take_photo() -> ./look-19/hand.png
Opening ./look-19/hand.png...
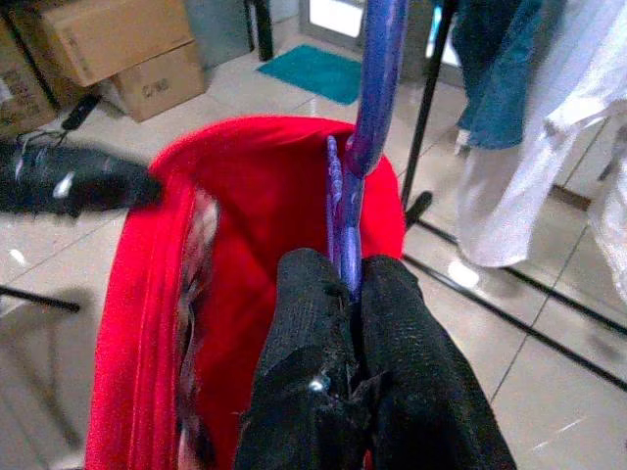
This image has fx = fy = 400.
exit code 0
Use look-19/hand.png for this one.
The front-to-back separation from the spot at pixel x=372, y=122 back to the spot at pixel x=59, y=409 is 30.5 in.
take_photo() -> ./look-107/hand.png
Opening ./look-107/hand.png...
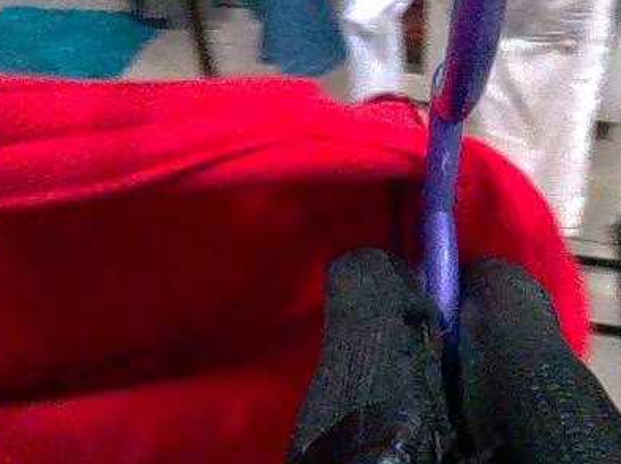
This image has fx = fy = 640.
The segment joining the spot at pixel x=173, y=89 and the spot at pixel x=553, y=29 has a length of 23.8 in.
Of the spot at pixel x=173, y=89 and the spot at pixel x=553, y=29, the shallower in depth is the spot at pixel x=173, y=89.
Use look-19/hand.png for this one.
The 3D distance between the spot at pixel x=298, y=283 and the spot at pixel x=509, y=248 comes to 29.5 in.
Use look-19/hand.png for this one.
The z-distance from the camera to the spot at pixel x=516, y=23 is 20.2 in.
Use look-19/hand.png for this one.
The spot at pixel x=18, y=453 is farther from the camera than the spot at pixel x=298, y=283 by 28.7 in.
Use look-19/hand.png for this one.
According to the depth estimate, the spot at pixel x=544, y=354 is 33.8 in from the camera.
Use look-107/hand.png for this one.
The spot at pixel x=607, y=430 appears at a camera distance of 2.3 in.
